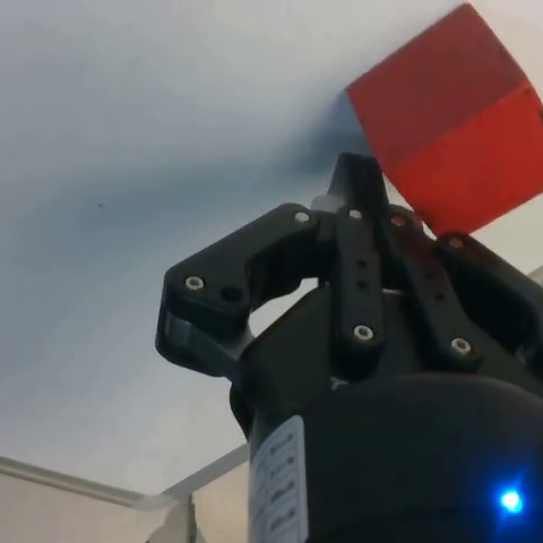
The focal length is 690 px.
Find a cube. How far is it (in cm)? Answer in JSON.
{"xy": [456, 120], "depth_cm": 19.3}
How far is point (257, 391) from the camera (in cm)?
13.4
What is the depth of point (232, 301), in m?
0.157
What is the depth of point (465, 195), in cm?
21.5
